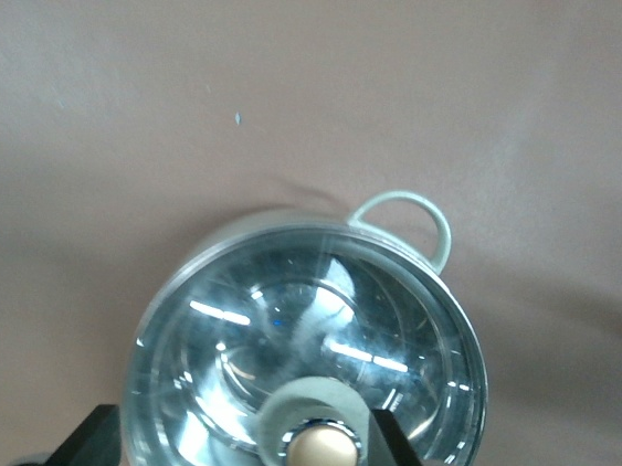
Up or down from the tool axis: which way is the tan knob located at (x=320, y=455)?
In the gripper frame, pointing straight at the tan knob located at (x=320, y=455) requires the gripper to move down.
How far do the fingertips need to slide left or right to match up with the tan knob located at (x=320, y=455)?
The lateral shift required before the jaws line up with the tan knob located at (x=320, y=455) is 1.4 inches right.
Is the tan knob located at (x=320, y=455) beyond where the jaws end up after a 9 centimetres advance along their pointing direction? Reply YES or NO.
NO.
